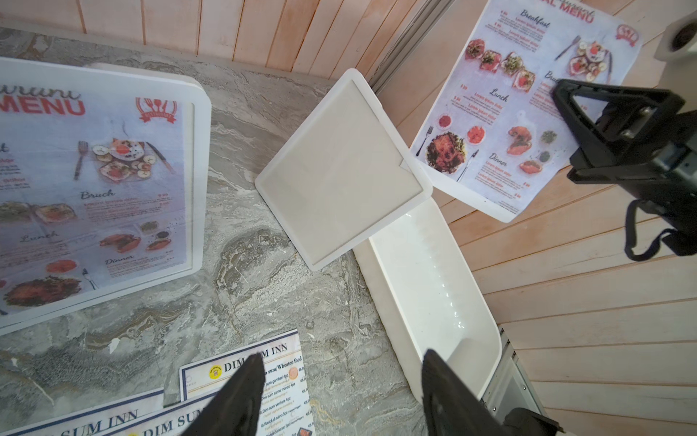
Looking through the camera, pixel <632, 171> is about 20 centimeters away.
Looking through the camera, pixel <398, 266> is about 50 centimeters away.
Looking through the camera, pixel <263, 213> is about 38 centimeters away.
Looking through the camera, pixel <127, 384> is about 23 centimeters away.
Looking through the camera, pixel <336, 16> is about 50 centimeters away.
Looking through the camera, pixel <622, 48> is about 21 centimeters away.
